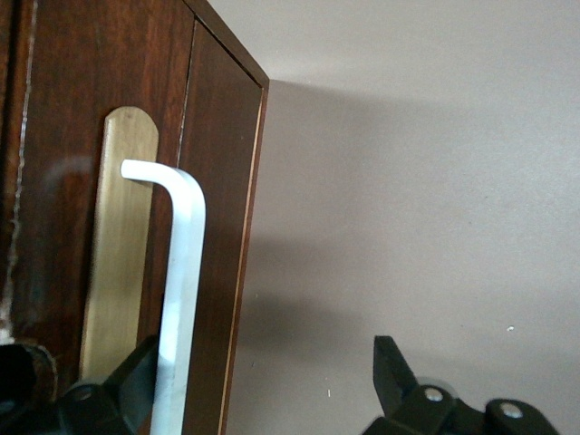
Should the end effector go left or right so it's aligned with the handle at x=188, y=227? I'm going with left.
